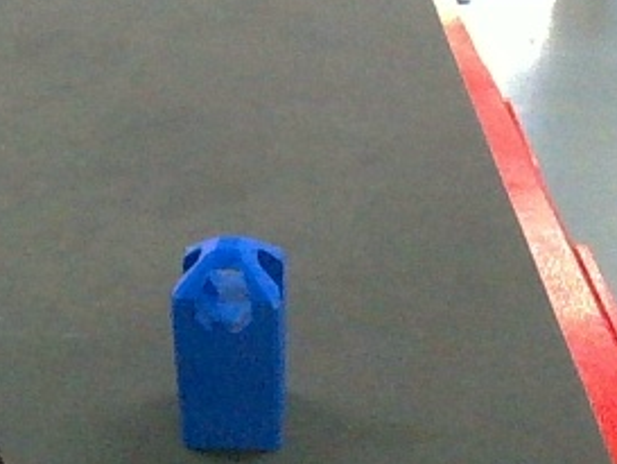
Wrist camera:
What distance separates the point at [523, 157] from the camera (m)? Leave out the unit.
0.720
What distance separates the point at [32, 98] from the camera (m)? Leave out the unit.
0.825
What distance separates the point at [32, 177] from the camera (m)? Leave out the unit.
0.674
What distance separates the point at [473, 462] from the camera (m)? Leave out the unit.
0.406
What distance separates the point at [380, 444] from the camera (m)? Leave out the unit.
0.415
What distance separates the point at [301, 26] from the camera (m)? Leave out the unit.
1.040
